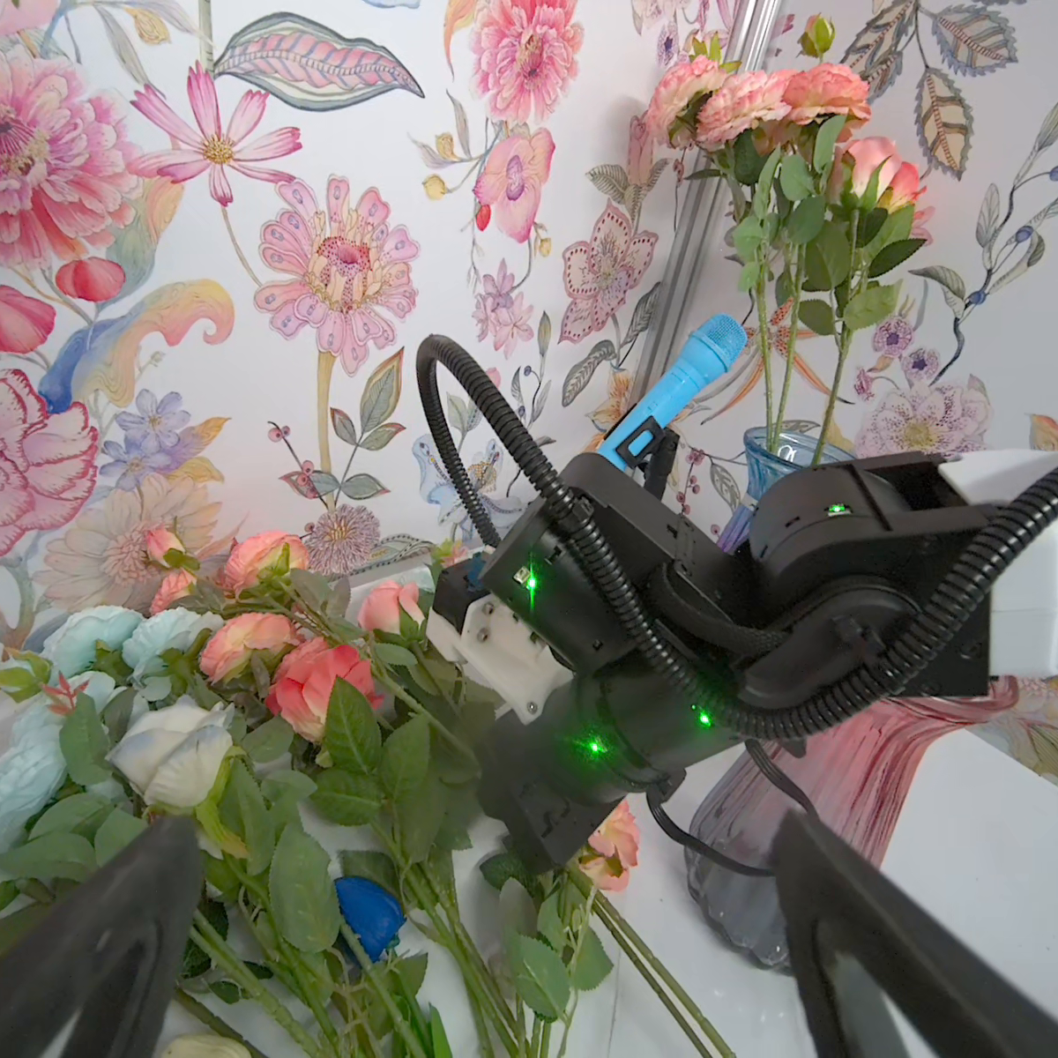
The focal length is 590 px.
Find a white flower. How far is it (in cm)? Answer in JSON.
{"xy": [170, 755], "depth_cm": 32.0}
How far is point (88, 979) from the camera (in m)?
0.07
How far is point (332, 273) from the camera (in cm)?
49.8
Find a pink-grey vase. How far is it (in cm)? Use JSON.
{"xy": [858, 769], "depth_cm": 29.9}
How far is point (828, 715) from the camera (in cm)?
18.7
